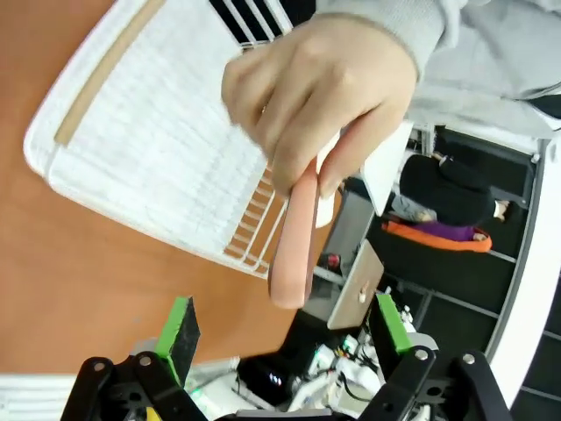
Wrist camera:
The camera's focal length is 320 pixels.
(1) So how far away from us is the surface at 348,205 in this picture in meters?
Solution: The depth is 3.37 metres.
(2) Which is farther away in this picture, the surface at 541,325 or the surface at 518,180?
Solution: the surface at 518,180
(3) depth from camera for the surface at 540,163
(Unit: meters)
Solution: It's 3.44 metres away.
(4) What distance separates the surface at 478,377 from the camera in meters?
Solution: Looks like 0.09 metres.
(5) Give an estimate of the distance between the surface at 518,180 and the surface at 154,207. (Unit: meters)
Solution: Around 4.89 metres.
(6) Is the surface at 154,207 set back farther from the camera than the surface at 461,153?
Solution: nope
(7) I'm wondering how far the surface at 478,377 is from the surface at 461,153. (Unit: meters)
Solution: Looks like 5.00 metres.
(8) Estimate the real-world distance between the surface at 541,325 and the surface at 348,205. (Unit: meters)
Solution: roughly 3.23 metres
